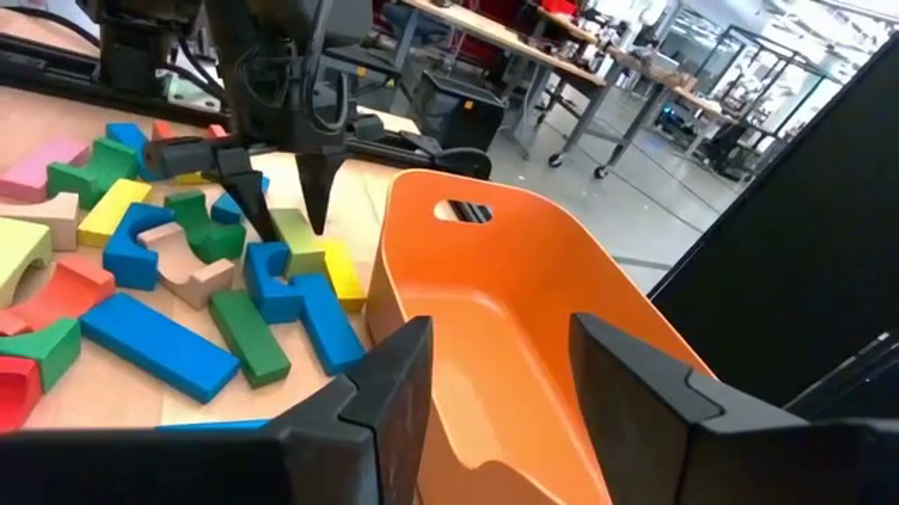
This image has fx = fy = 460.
**Question:** Are your fingers closer to the yellow block at column 129, row 191 or the orange arch block at column 79, row 286? Return JSON.
**Answer:** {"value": "orange arch block"}

**Question:** What is the depth gap between the gripper fingertips and the pink block at column 23, row 180, along the approach direction only? (in cm) Return JSON.
**Answer:** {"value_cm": 22.1}

**Question:** Would a move to the left bring the gripper in line with the pink block at column 23, row 180? Return JSON.
**Answer:** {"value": true}

**Question:** How far past the fingertips, in the pointing direction, is the green block at column 245, row 330? (in cm) Return JSON.
**Answer:** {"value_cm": 16.8}

**Question:** If you want to line up with the green block at column 245, row 330, is it a left or a right move? Return JSON.
**Answer:** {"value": "left"}

